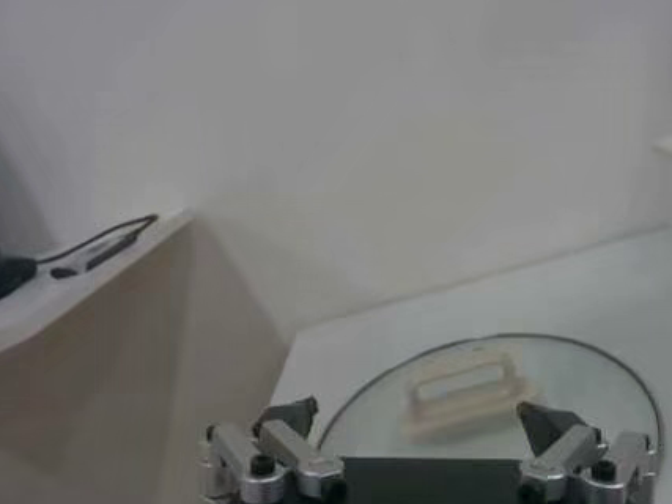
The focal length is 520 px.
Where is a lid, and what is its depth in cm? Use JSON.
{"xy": [433, 410], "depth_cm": 40.7}
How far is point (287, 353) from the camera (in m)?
0.738
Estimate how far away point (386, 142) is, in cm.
61.8
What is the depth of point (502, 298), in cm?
61.4
